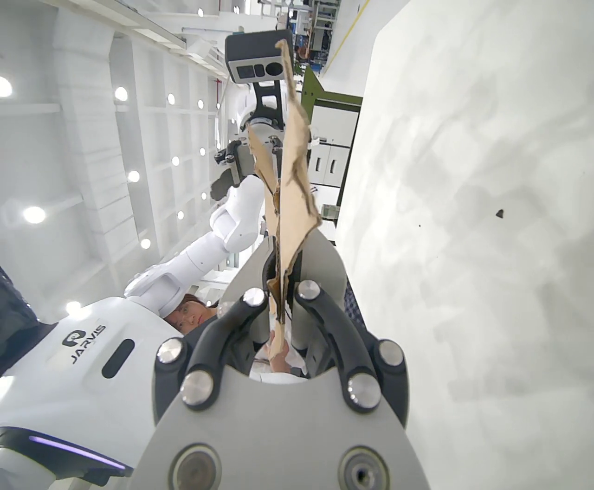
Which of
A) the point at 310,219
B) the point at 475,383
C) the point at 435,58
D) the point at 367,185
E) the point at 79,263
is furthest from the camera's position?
the point at 79,263

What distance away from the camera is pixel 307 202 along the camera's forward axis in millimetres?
72

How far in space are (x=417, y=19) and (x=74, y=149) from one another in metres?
4.927

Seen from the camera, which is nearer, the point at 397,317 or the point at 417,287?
the point at 417,287

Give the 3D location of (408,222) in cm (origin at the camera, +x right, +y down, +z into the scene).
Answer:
(17.2, -1.3, 32.9)

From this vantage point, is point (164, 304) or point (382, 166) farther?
point (164, 304)

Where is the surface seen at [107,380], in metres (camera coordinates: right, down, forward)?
(-0.289, 0.232, 0.309)

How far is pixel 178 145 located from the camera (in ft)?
17.272

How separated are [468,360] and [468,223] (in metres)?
0.134

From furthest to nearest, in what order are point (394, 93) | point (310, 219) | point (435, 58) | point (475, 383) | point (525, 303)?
point (394, 93) > point (435, 58) > point (475, 383) > point (525, 303) > point (310, 219)

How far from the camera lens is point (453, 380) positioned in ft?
0.694

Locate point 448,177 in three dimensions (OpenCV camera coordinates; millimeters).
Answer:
(181, -62, 252)

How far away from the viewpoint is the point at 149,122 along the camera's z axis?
14.097 feet

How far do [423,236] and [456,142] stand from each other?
0.389 feet

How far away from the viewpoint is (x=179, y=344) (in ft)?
0.227

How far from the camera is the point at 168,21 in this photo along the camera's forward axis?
379.0 centimetres

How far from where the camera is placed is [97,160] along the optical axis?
11.795ft

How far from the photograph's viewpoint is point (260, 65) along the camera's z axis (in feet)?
0.686

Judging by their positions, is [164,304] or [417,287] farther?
[164,304]

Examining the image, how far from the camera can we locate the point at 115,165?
3939 mm

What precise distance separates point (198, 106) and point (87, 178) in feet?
11.121

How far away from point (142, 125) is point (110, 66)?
1.073m

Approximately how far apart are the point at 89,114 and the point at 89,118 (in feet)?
0.189
